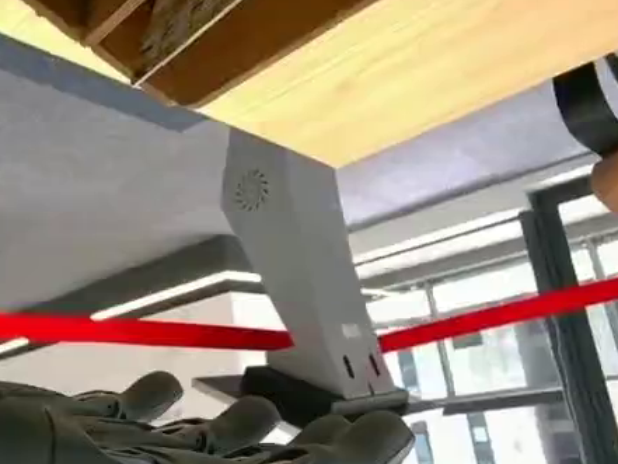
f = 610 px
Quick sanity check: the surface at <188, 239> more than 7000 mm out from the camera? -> no
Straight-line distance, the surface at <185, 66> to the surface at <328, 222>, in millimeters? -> around 1178 mm
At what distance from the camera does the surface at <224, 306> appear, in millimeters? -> around 3236 mm
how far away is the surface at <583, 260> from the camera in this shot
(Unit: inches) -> around 156.9 in
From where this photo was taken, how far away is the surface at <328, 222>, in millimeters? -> around 1358 mm
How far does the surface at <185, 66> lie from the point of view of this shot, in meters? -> around 0.183 m
